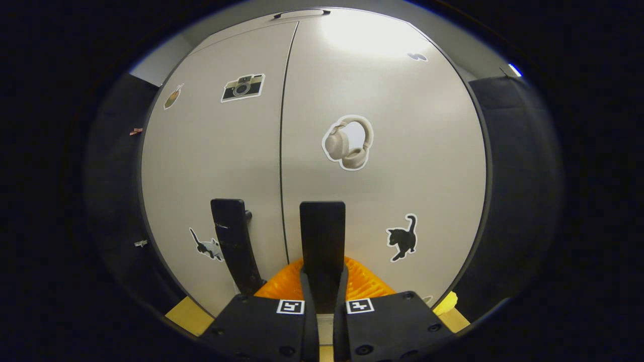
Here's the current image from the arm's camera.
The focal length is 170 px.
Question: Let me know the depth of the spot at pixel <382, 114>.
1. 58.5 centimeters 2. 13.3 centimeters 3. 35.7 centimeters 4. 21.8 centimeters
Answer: 2

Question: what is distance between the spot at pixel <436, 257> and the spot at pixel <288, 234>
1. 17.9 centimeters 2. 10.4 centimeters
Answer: 1

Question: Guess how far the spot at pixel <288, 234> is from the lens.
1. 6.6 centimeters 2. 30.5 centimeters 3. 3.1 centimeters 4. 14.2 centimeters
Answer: 4

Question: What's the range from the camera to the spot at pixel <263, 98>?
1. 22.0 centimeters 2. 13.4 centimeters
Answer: 2

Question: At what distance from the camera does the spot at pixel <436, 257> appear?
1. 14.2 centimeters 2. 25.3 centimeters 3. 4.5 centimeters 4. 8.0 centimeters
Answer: 1

